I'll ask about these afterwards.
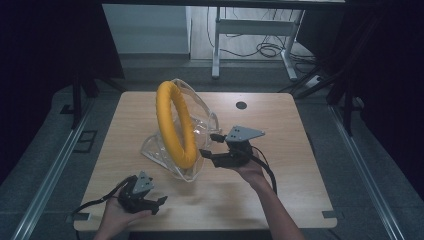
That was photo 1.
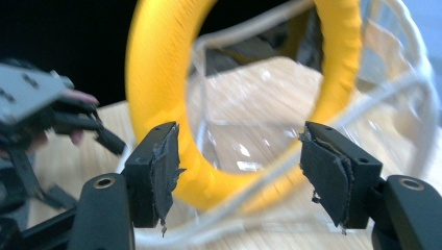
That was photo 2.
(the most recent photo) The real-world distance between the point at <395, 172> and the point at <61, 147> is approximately 518 millimeters.
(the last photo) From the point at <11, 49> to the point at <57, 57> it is 138 millimeters.
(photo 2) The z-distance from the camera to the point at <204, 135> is 387 millimeters.
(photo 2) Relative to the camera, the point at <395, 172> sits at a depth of 312 millimeters.
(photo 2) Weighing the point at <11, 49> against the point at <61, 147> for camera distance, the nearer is the point at <61, 147>.
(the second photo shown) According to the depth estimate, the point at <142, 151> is 76 millimeters from the camera.
